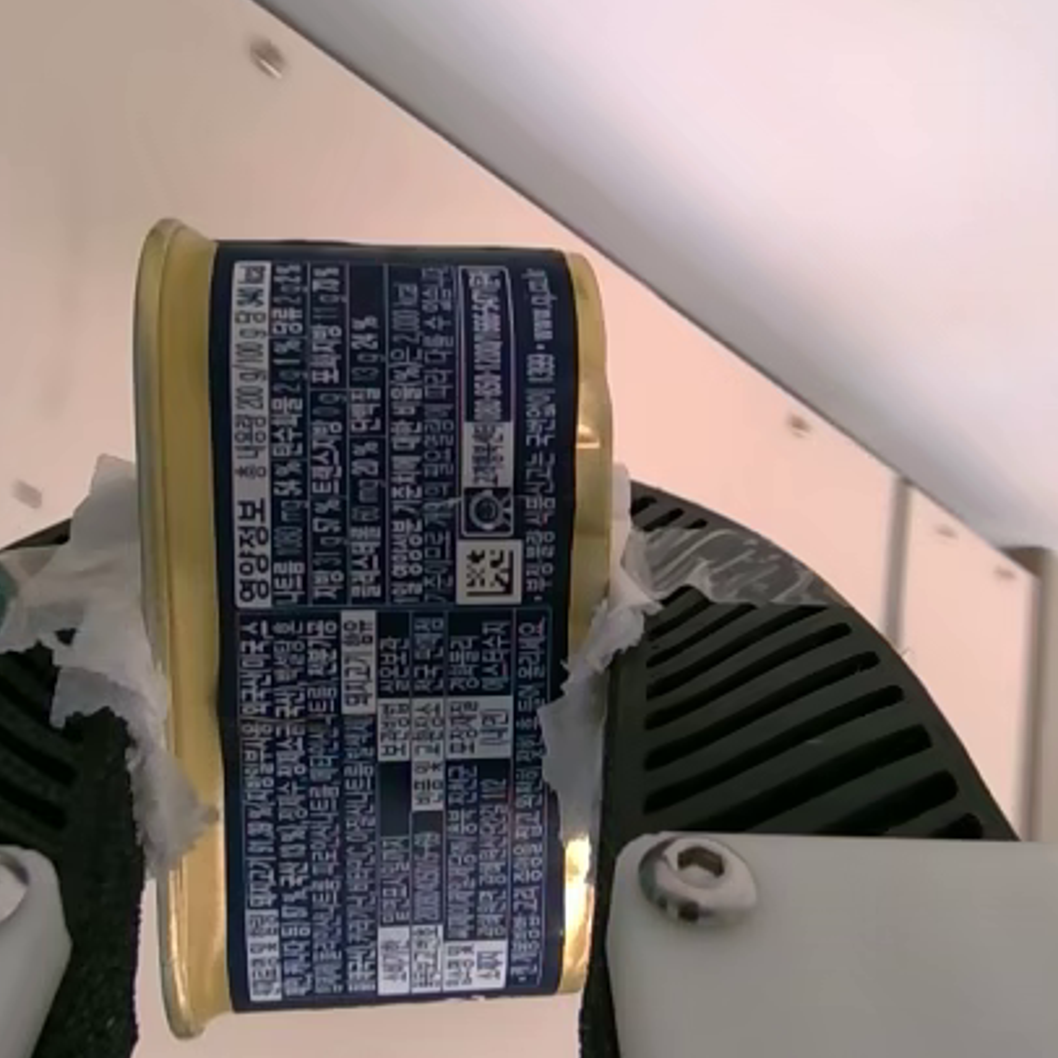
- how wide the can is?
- Somewhere near 4.5 centimetres.
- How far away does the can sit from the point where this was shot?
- Looks like 10.2 centimetres.
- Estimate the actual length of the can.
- It measures roughly 8.1 centimetres.
